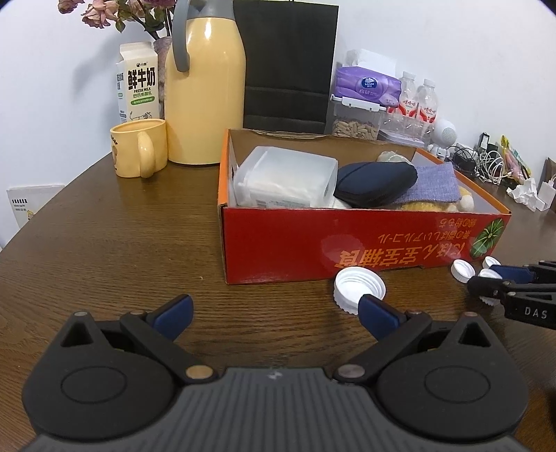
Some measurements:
- depth of pixel (200, 70): 31.8 centimetres
- depth at pixel (385, 49): 49.2 centimetres
- pixel (275, 279) camera range: 20.2 centimetres
- pixel (444, 83) depth: 52.7 centimetres
